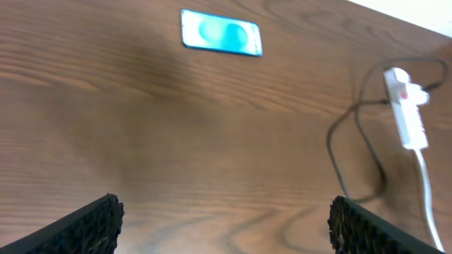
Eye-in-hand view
Prompt: In terms of the image's left and right, which way does the phone go to reach the narrow white power strip?
Response: Right

Prompt: The narrow white power strip stays where it is. Does the phone need to move up or down in the image to get there?
Response: Down

